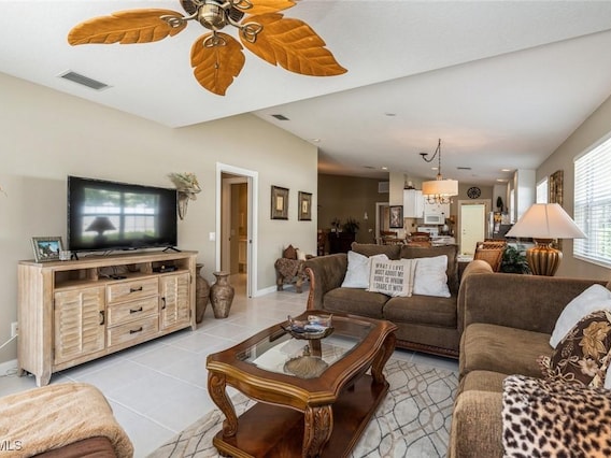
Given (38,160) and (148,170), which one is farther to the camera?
(148,170)

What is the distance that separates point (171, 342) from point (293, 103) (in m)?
3.27

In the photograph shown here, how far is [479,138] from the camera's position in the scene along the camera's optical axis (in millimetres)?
5328

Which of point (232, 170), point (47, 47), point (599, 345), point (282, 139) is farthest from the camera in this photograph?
point (282, 139)

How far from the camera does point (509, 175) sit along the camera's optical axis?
360 inches

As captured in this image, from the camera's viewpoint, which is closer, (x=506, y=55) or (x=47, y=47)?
(x=47, y=47)

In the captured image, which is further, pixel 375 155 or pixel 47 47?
pixel 375 155

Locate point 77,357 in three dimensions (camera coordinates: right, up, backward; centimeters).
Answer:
(-185, -105, -261)

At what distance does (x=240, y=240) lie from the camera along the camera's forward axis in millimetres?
7826

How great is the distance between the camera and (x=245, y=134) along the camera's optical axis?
5170 millimetres

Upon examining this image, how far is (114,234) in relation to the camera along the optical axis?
317 cm

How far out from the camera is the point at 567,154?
512 cm

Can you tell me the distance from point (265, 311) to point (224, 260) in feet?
8.46

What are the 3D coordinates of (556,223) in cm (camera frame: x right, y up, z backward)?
(205, 5, -279)

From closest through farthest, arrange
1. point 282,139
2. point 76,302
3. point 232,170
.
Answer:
point 76,302 < point 232,170 < point 282,139

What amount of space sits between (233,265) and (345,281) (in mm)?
4318

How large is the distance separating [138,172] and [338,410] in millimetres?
3151

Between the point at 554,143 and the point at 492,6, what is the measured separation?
4.69 m

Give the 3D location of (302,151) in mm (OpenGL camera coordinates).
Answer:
(-63, 1568, -6636)

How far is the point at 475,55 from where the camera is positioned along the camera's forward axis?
2.37 meters

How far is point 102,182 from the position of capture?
3.04m

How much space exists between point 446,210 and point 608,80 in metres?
7.51

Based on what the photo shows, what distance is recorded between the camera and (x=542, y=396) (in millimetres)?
889
